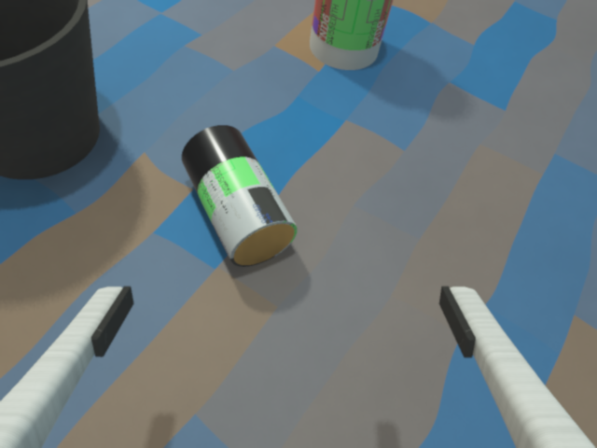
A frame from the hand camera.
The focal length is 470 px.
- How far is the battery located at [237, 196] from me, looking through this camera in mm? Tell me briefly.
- 202 mm or so.
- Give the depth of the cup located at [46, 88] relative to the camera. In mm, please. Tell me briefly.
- Somewhere near 190 mm.
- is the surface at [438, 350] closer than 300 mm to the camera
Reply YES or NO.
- YES.
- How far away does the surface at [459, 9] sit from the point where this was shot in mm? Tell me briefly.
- Estimated at 355 mm.
